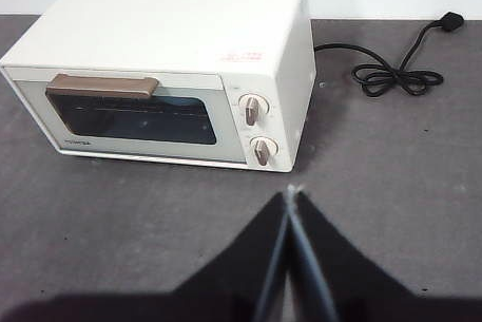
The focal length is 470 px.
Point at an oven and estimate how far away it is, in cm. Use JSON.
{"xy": [161, 71], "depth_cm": 54.3}
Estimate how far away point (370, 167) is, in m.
0.677
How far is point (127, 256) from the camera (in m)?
0.608
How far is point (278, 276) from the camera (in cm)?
10.3
